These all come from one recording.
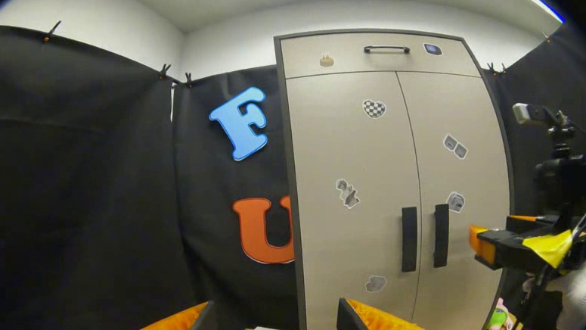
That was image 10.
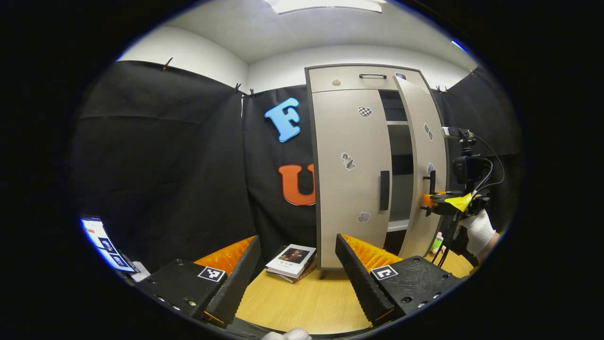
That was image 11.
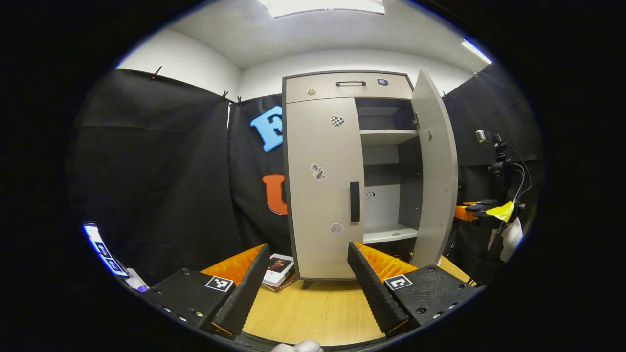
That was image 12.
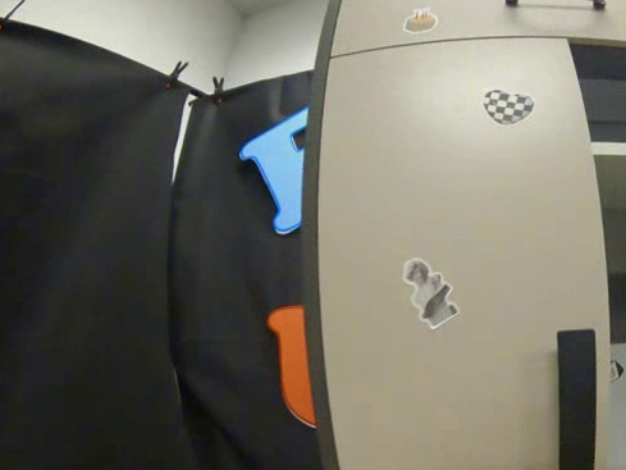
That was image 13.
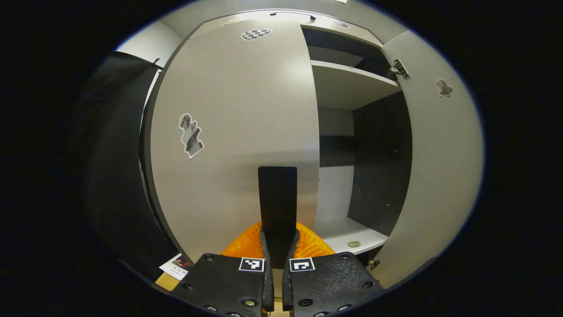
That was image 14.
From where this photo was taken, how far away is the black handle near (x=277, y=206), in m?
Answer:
0.115m
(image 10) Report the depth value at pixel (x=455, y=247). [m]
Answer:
0.389m
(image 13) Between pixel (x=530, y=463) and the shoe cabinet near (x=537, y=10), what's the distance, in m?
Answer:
0.528m
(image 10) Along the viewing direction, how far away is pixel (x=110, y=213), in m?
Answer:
0.593m
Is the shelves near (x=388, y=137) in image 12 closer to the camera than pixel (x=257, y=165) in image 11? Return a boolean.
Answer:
true
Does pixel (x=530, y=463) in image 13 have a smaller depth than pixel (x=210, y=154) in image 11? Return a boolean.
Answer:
true
